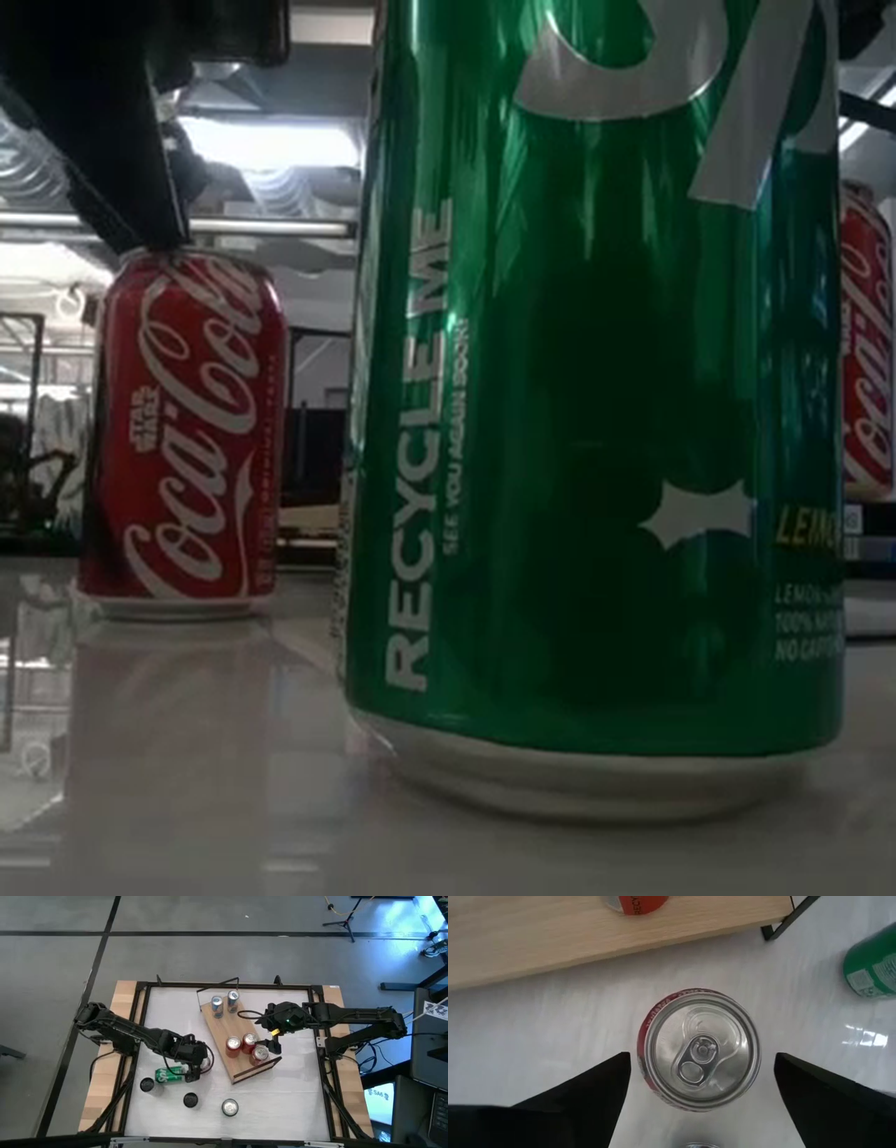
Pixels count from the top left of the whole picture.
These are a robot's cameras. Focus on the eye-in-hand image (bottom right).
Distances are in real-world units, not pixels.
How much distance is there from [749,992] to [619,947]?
133mm

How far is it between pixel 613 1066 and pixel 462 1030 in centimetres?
22.5

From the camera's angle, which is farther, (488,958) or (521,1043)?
(521,1043)

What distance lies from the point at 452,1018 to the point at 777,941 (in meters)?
0.335

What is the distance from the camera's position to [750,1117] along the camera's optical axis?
21.8 centimetres

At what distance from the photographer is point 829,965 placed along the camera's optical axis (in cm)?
23.4

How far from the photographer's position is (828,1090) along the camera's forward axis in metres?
0.070

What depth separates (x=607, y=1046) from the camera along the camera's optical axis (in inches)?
8.68

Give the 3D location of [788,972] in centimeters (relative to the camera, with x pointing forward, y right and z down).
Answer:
(23.2, 11.8, -5.3)

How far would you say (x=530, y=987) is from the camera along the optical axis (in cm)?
22.4

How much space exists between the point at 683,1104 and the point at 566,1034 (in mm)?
165

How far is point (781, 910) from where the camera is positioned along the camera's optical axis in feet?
0.611

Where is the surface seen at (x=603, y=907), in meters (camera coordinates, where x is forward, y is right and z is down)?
(0.186, -0.058, -0.096)

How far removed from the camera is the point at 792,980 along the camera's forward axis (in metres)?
0.232

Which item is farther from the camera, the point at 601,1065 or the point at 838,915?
the point at 838,915

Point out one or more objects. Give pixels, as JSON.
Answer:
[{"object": "red Coca-Cola can", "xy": [701, 1051]}]

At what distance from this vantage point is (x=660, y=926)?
0.184 meters

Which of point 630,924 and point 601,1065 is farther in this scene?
point 630,924
